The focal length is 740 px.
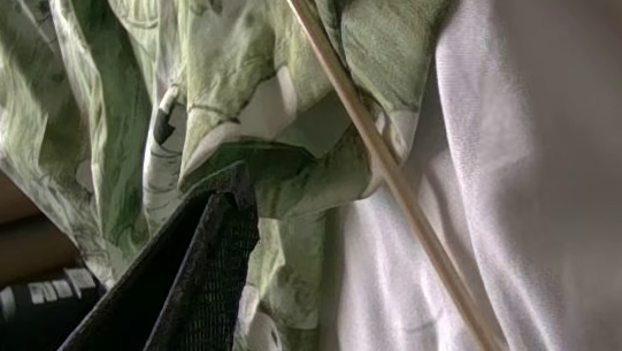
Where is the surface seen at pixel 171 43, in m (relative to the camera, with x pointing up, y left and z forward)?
(0.047, 0.048, 0.287)

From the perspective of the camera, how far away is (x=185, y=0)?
24.4cm

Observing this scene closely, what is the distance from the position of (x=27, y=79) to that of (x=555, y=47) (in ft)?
1.657

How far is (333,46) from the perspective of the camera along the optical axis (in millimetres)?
157

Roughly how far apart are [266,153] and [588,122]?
112 millimetres

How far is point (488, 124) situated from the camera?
127 mm

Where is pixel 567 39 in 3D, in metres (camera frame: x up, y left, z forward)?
(0.021, -0.039, 0.108)

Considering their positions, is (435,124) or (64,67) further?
(64,67)

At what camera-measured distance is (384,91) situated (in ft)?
0.482

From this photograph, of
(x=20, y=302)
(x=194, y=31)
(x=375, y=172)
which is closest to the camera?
(x=375, y=172)

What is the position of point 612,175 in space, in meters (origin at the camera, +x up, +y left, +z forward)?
(0.000, -0.046, 0.107)

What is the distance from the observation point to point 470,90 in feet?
0.414

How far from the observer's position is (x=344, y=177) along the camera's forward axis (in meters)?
0.194

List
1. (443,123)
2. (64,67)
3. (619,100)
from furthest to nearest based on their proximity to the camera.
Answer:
(64,67)
(443,123)
(619,100)

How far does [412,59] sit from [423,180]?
3.1 centimetres

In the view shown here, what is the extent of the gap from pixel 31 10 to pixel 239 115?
38.4 centimetres

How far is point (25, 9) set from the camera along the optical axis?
21.20 inches

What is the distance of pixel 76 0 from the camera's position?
412 mm

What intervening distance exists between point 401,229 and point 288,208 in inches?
1.58

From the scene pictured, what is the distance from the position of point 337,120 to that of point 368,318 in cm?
6.5

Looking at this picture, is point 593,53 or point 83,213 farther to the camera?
point 83,213

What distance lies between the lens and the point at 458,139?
0.436 ft

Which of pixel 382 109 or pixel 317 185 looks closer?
pixel 382 109
